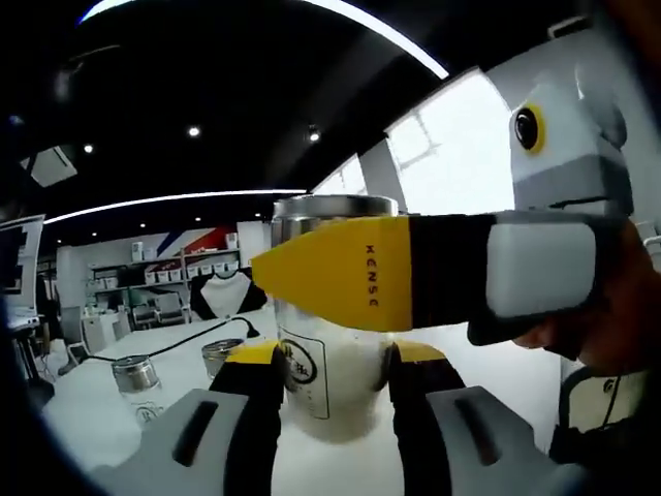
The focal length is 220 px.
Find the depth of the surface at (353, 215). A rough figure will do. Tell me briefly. The surface at (353, 215) lies at roughly 3 inches from the camera.
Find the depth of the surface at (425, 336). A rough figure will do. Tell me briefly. The surface at (425, 336) lies at roughly 12 inches from the camera.
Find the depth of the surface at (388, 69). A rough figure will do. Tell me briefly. The surface at (388, 69) lies at roughly 73 inches from the camera.
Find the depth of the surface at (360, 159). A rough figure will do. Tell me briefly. The surface at (360, 159) lies at roughly 128 inches from the camera.
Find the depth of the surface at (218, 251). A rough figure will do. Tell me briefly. The surface at (218, 251) lies at roughly 176 inches from the camera.
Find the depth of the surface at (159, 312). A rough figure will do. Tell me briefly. The surface at (159, 312) lies at roughly 112 inches from the camera.
